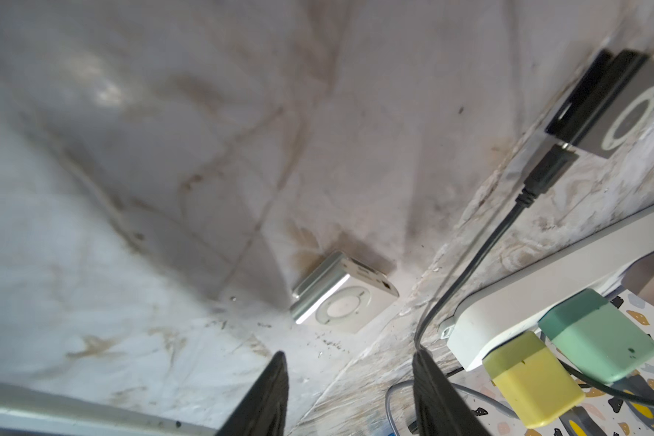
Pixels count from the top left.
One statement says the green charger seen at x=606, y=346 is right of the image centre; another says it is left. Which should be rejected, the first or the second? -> The second
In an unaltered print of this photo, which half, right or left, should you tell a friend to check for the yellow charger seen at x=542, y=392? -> Right
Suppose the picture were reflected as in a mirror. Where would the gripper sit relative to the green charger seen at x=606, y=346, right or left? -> Right
